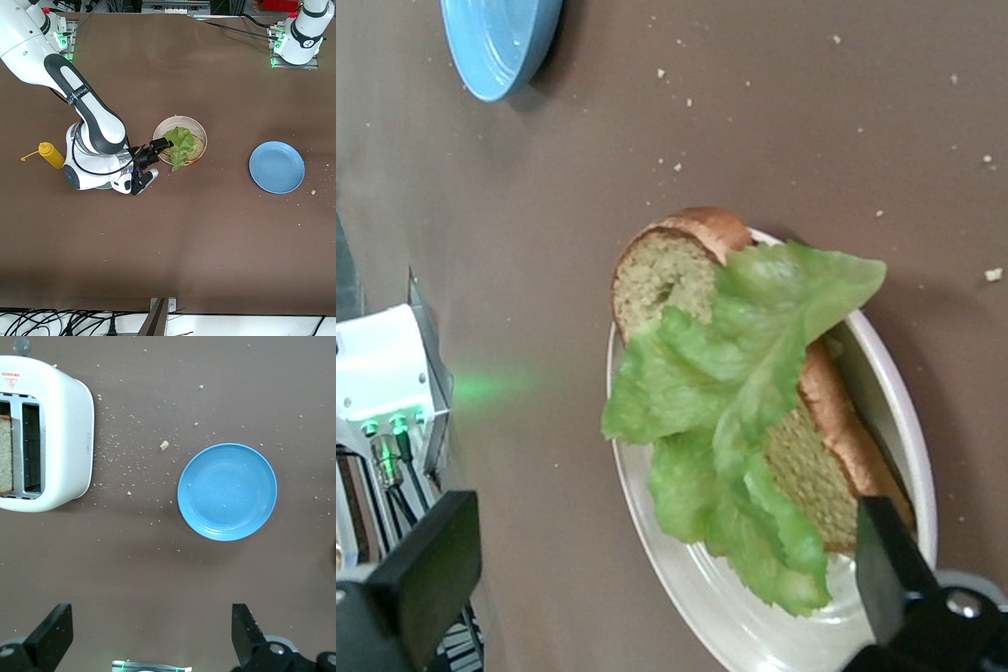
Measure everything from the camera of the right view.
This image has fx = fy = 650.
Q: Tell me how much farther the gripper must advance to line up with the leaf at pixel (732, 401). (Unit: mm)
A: 66 mm.
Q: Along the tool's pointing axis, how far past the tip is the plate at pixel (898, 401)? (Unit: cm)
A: 3.4 cm.
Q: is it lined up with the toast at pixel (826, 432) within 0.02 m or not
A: No.
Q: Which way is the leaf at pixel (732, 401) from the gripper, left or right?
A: Right.
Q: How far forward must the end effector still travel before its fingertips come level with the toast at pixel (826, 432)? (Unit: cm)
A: 5.4 cm.
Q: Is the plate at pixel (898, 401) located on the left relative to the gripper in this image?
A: No.
